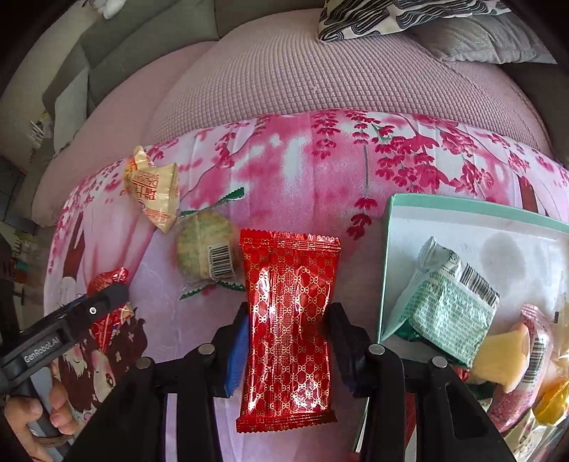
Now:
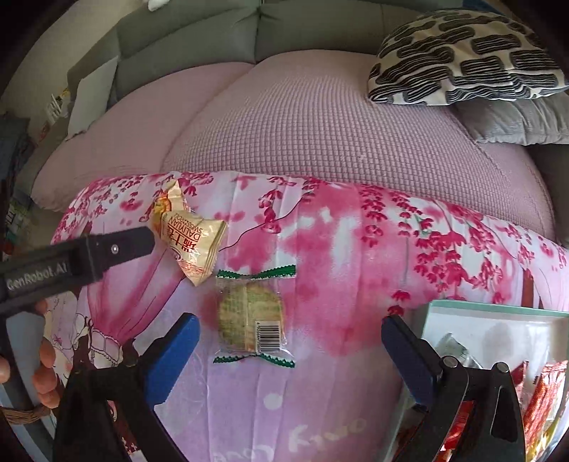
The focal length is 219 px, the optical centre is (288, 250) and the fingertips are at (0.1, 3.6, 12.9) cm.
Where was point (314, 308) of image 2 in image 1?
[269, 226]
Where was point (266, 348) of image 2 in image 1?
[219, 271]
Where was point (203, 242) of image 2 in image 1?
[162, 187]
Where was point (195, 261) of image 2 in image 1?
[158, 207]
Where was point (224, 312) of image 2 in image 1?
[182, 245]
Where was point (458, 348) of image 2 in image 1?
[445, 253]
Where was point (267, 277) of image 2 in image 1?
[219, 205]
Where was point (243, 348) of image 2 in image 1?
[199, 277]
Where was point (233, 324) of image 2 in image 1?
[189, 255]
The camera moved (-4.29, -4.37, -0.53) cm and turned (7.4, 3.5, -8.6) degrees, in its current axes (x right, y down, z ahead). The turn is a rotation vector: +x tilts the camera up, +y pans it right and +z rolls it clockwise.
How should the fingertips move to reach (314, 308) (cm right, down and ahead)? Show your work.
Match in image 1: (269, 226)
Lens distortion: small
Corrected for the turn = (269, 226) rotated by (-7.4, -3.5, 8.6) degrees = (257, 251)
Shift in x = 257 - 314 = -57 px
Pixels from centre = 257 - 288 = -31 px
Depth = (focal length * move right - pixels from centre * move ahead) / shift = (219 * (-4.29) - (-31) * (-0.53)) / (-57) = (-939.51 - 16.43) / (-57) = -955.94 / (-57) = 16.8 cm
Right of the camera = (x - centre x) * depth / focal length = (314 - 288) * 16.8 / 219 = 2.0 cm
Down from the camera = (y - centre y) * depth / focal length = (308 - 250) * 16.8 / 219 = 4.4 cm
Offset = (right, down, depth) - fingertips = (2.0, 4.4, 16.8) - (0.1, 3.6, 12.9) = (1.9, 0.8, 3.9) cm
Between the fingers? no
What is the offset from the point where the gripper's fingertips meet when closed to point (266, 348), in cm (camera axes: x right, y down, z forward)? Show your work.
Match in image 1: (219, 271)
Lens distortion: small
Corrected for the turn = (219, 271) rotated by (-7.4, -3.5, 8.6) degrees = (198, 289)
Shift in x = 198 - 266 = -68 px
Pixels from centre = 198 - 288 = -90 px
Depth = (focal length * move right - pixels from centre * move ahead) / shift = (219 * (-4.29) - (-90) * (-0.53)) / (-68) = (-939.51 - 47.7) / (-68) = -987.21 / (-68) = 14.5 cm
Right of the camera ~ -1.5 cm
Down from the camera ~ 6.9 cm
Offset = (right, down, depth) - fingertips = (-1.5, 6.9, 14.5) - (0.1, 3.6, 12.9) = (-1.6, 3.3, 1.6) cm
Between the fingers? no
